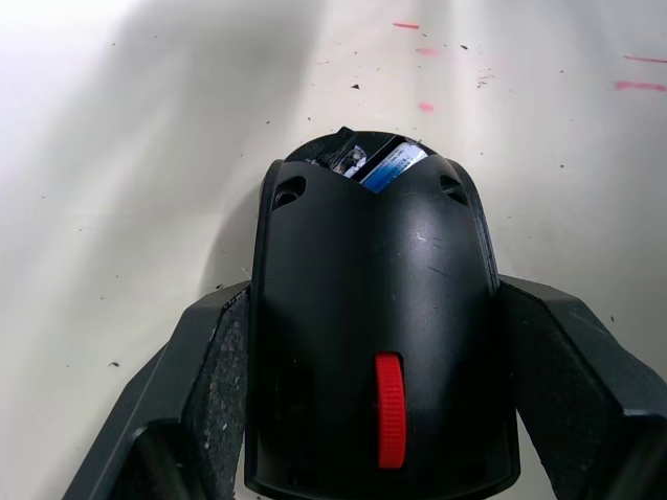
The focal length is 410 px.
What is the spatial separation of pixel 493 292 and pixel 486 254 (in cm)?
1.0

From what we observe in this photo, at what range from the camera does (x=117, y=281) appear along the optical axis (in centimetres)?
12.1

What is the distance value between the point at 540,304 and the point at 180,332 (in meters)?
0.06

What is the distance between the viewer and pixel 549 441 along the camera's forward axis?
0.226 ft

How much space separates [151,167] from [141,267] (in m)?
0.04

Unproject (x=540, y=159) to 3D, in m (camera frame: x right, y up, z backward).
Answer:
(0.077, 0.034, -0.152)

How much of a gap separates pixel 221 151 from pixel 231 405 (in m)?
0.10

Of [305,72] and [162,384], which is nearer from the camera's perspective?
[162,384]

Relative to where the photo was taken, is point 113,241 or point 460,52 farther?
point 460,52

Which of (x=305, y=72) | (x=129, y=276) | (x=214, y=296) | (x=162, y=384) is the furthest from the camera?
(x=305, y=72)

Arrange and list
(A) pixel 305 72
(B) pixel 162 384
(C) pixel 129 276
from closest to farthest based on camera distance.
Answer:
(B) pixel 162 384
(C) pixel 129 276
(A) pixel 305 72

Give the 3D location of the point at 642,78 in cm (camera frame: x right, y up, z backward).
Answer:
(13.4, 7.4, -17.6)

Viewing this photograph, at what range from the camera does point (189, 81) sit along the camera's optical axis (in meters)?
0.17

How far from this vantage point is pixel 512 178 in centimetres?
14.7

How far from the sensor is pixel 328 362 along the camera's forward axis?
0.08m

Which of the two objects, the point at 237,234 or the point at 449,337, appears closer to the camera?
the point at 449,337

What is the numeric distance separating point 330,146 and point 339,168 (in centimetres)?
1.1

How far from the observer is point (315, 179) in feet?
0.35

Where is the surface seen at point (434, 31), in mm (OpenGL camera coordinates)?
(46, 100, -187)

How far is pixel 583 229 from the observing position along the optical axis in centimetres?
13.6

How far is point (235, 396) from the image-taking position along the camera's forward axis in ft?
0.24

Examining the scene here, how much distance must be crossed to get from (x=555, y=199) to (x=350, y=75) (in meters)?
0.09

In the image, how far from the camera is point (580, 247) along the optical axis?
0.13 metres
